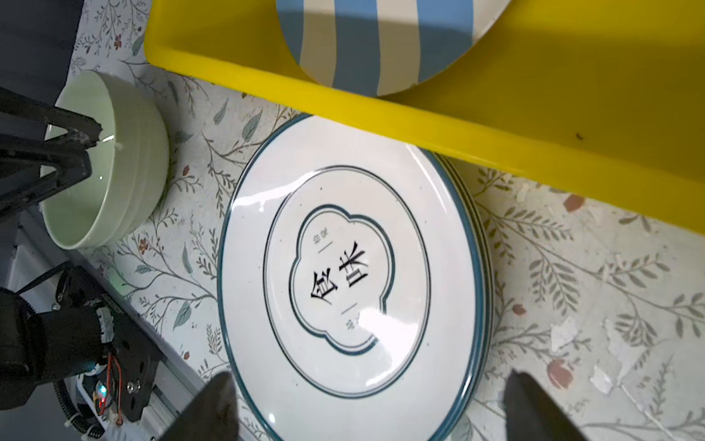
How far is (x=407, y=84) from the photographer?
240 millimetres

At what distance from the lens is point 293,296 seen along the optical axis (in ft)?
1.02

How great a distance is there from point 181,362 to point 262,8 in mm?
301

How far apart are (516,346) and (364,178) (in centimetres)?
12.5

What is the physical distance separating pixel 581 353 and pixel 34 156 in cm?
28.6

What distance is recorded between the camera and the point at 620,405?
203 mm

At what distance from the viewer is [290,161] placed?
11.72 inches

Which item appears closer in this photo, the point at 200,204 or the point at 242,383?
the point at 242,383

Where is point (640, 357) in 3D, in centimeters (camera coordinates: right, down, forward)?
(13.1, 5.7, 19.7)

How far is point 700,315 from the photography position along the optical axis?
7.16 inches

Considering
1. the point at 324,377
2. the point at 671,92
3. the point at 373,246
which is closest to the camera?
the point at 671,92

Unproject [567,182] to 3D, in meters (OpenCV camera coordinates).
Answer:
(0.065, -0.011, 0.124)

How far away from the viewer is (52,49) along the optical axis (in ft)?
2.00

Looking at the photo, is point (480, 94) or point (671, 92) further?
point (480, 94)

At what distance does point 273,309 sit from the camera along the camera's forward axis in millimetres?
321

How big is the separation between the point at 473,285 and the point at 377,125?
0.09m

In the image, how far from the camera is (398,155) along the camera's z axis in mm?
242

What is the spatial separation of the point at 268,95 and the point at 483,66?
0.12 meters

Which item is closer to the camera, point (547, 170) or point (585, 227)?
point (547, 170)

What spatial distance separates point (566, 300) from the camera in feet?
0.71

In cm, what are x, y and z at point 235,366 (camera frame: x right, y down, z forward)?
(-8.0, 9.2, 31.7)

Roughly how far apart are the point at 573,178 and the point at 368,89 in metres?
0.16

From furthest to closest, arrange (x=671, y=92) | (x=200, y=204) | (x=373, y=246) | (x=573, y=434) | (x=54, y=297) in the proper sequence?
(x=54, y=297)
(x=200, y=204)
(x=373, y=246)
(x=671, y=92)
(x=573, y=434)
